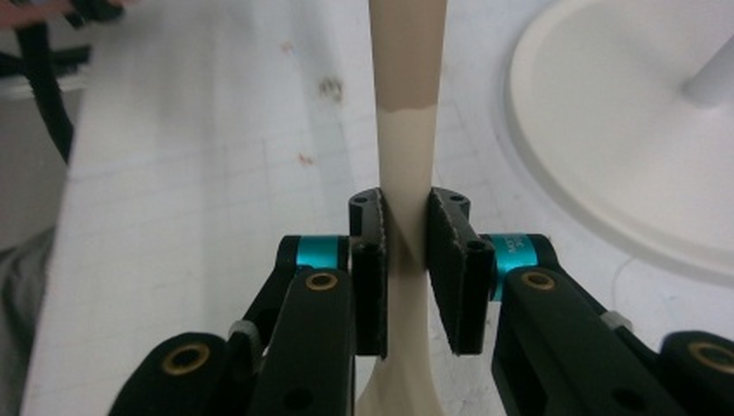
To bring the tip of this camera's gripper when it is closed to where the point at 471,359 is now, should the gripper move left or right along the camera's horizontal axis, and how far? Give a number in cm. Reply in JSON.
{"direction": "right", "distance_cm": 3.8}

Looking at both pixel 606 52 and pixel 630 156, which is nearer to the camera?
pixel 630 156

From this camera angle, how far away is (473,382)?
0.16 meters

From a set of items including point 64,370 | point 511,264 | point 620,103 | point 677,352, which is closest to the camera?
point 677,352

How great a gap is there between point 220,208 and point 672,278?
0.754 ft

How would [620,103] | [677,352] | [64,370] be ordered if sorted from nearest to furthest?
[677,352], [64,370], [620,103]

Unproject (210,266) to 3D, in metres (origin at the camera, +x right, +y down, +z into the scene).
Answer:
(-0.081, 0.030, 0.195)

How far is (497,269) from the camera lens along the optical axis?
0.239ft

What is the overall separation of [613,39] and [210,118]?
0.26 m

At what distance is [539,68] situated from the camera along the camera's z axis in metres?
0.22

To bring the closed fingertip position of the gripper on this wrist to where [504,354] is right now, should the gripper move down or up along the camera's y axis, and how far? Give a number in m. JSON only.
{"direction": "down", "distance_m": 0.021}

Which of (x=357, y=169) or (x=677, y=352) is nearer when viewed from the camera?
(x=677, y=352)

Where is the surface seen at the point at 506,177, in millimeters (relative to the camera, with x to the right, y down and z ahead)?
(76, -16, 206)

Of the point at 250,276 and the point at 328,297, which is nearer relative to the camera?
the point at 328,297

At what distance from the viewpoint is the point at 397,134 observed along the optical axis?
3.24 inches

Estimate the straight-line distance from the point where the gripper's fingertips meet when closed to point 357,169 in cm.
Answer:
10.7

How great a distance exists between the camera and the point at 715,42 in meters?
0.22

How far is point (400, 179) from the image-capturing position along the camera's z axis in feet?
0.28

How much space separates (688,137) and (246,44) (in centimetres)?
27.7

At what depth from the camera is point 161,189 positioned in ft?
0.72

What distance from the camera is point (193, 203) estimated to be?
0.21m

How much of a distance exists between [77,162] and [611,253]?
0.31 metres

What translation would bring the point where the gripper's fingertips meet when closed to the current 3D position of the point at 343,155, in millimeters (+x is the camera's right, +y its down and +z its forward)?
(-22, -37, 107)

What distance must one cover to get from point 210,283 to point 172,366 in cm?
15.1

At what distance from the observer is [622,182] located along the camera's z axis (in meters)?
0.19

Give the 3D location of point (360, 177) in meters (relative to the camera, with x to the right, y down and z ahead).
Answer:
(-0.003, -0.017, 0.212)

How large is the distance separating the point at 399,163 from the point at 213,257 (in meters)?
0.15
